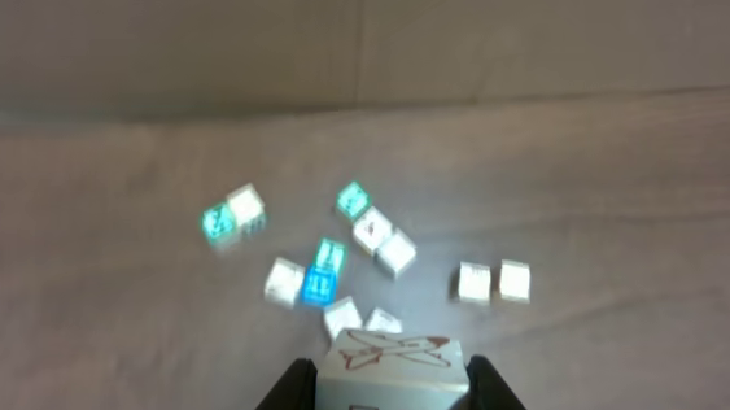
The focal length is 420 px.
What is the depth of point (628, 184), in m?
0.496
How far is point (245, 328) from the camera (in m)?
0.417
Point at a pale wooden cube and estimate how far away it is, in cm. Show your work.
Pixel: (473, 273)
Opposite edges: (473, 302), (476, 265)
Span in pixels = sqrt((476 - 473)^2 + (302 - 265)^2) = 37 px
Real span: about 3.6 cm
Depth = focal length * real span / span in pixels = 420 * 3.6 / 37 = 40.9 cm
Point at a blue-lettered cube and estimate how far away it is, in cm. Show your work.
Pixel: (320, 278)
Opposite edges: (316, 305), (322, 268)
Span in pixels = sqrt((322 - 316)^2 + (305 - 268)^2) = 37 px
Real span: about 3.6 cm
Depth = focal length * real span / span in pixels = 420 * 3.6 / 37 = 40.9 cm
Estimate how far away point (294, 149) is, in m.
0.477
